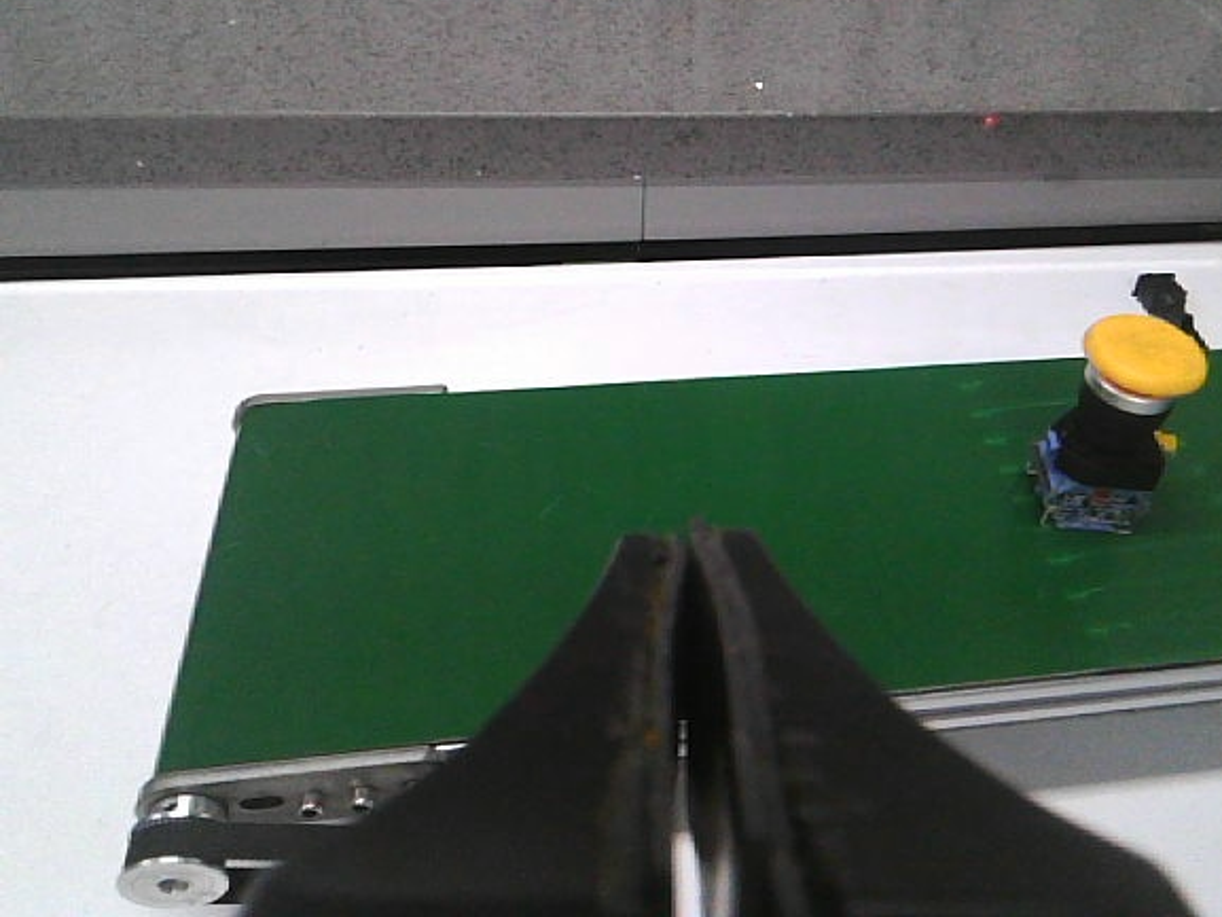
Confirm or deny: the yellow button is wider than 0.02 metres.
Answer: Yes.
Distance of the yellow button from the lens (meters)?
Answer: The yellow button is at a depth of 0.337 metres.
